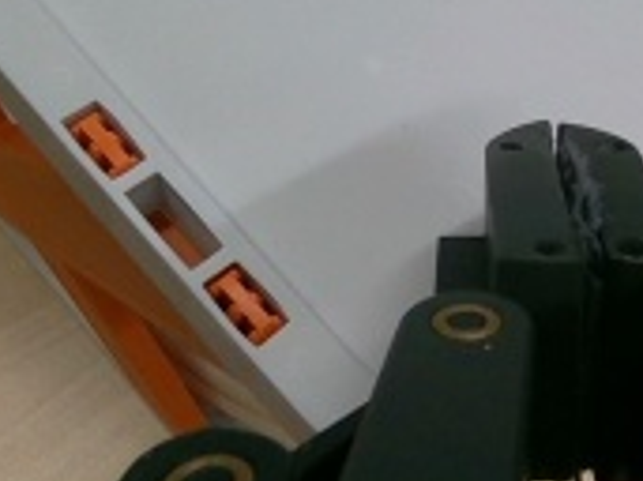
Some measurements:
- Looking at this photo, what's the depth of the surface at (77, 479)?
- Maybe 25.4 centimeters.
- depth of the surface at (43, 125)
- It's roughly 10.8 centimeters from the lens.
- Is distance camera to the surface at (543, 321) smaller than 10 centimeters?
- yes
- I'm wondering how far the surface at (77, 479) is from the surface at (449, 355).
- I'd say 20.9 centimeters.
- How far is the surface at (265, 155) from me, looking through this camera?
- Its depth is about 11.0 centimeters.
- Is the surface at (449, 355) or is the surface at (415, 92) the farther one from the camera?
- It would be the surface at (415, 92).
